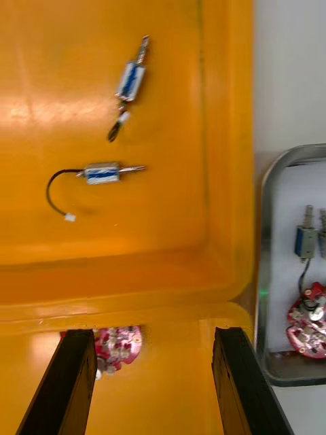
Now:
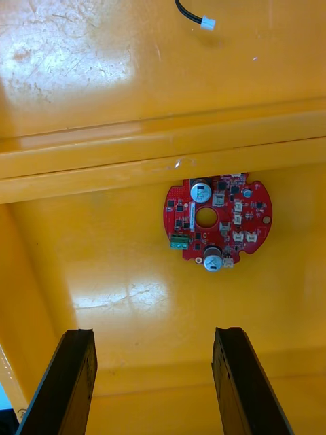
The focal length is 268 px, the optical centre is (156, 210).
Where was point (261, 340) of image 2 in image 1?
[154, 430]
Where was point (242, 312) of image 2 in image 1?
[133, 406]
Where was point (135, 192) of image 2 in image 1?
hidden
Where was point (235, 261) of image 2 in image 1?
[117, 368]
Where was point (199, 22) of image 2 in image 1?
[64, 215]
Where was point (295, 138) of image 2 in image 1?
[121, 309]
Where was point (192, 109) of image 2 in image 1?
[76, 255]
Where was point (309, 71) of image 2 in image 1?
[163, 233]
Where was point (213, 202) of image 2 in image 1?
hidden
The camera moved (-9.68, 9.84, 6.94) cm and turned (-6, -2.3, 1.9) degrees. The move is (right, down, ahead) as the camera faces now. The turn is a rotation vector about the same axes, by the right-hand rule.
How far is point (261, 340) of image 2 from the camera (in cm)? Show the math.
Match in image 1: (154, 430)
Lens distortion: small
With the camera's turn undone = (154, 430) rotated by (6, 2.3, -1.9) degrees = (171, 387)
Parallax in x = 171 − 261 = -90 px
Pixels from centre = 171 − 156 = 15 px
Depth = (focal length × move right − pixels from centre × move ahead) ÷ parallax = (268 × (-9.68) − 15 × 6.94) ÷ (-90) = (-2594.24 − 104.1) ÷ (-90) = -2698.34 ÷ (-90) = 30.0 cm
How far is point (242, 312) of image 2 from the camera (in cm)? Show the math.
Match in image 1: (133, 406)
Lens distortion: small
With the camera's turn undone = (133, 406) rotated by (6, 2.3, -1.9) degrees = (151, 366)
Parallax in x = 151 − 242 = -91 px
Pixels from centre = 151 − 156 = -5 px
Depth = (focal length × move right − pixels from centre × move ahead) ÷ parallax = (268 × (-9.68) − (-5) × 6.94) ÷ (-91) = (-2594.24 − (-34.7)) ÷ (-91) = -2559.54 ÷ (-91) = 28.1 cm
